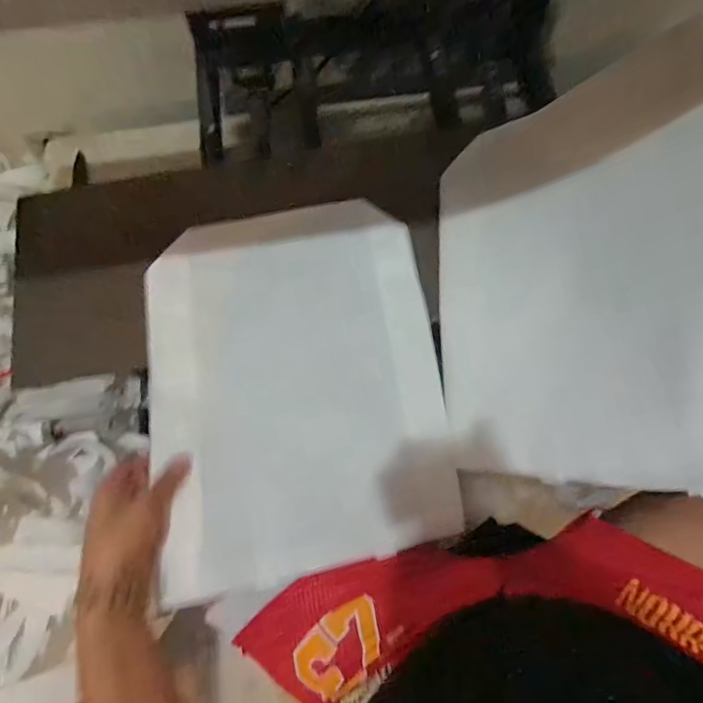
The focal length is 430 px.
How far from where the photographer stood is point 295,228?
56.1 centimetres

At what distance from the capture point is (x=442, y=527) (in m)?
0.49

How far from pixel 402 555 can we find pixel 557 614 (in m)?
0.15

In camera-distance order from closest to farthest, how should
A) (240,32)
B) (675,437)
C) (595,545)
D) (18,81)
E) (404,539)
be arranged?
(675,437) < (595,545) < (404,539) < (240,32) < (18,81)

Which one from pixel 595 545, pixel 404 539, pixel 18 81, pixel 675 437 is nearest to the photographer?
pixel 675 437

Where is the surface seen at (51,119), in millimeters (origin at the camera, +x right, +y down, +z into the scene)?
(-670, -518, 965)

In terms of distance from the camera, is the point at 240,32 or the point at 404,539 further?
the point at 240,32

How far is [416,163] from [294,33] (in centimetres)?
28.0

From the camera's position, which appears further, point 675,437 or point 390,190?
point 390,190

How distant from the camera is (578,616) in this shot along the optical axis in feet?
1.24

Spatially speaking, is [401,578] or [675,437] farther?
[401,578]

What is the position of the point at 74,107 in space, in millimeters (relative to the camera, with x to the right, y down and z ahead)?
(-625, -551, 976)

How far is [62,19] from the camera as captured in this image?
0.90m

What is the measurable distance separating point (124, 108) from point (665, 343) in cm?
117.0

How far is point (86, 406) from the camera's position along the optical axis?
880mm

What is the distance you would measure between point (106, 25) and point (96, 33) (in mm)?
27

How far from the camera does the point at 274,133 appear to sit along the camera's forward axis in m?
0.73

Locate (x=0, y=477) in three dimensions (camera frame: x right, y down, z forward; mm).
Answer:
(-371, 133, 456)

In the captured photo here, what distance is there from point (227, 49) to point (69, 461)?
25.58 inches

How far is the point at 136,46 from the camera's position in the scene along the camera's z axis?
3.142ft

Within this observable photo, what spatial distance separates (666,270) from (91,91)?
3.828ft

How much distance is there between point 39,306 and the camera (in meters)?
0.56

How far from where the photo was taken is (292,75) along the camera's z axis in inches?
28.06
